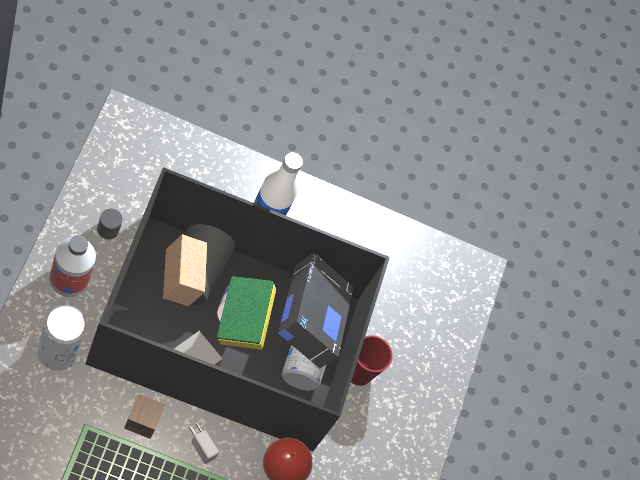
Looking at this photo, what's the depth of the can @ (61, 337) (meters)? Leave out the unit.
Answer: 2.43
closest to cam between the cylinder @ (109, 223) and the point at (561, 264)?
Answer: cylinder @ (109, 223)
distance from camera to the point at (307, 163) (meters)? Leave out the unit.
Answer: 3.69
I'd like the distance from the camera to the bottle @ (72, 266). I need it in meters. Leave out the unit.
Answer: 2.50
